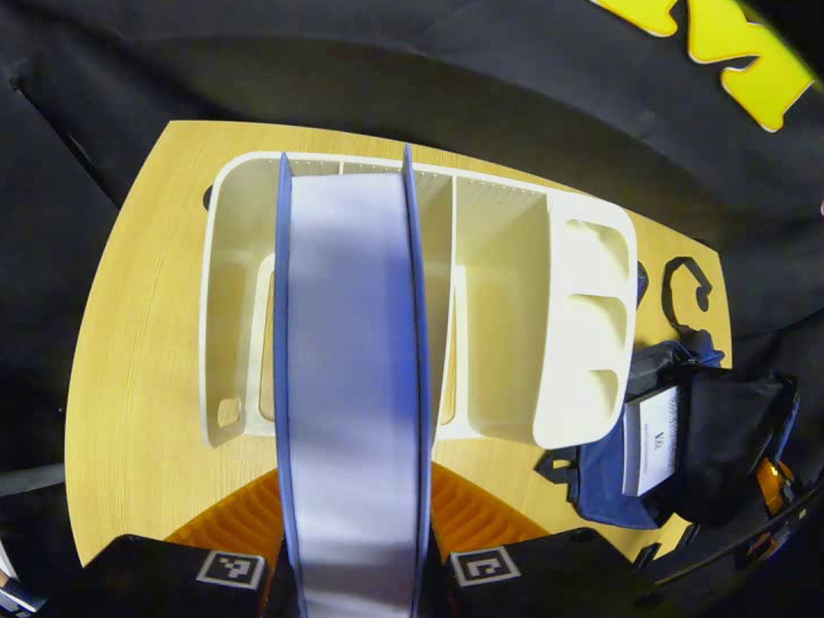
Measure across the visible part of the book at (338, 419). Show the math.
Actual span ≈ 4.2 cm
Edges: (275, 422), (432, 417)
Span in the image = sqrt((432 - 275)^2 + (422 - 417)^2) = 157 px
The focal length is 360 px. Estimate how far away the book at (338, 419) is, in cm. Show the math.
Depth = focal length * actual span / span in the image = 360 * 4.2 / 157 = 9.6 cm
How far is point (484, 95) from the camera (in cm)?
30.4
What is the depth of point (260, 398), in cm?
31.1
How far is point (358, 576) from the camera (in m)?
0.08
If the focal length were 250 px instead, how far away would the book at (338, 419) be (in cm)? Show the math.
Depth = focal length * actual span / span in the image = 250 * 4.2 / 157 = 6.7 cm
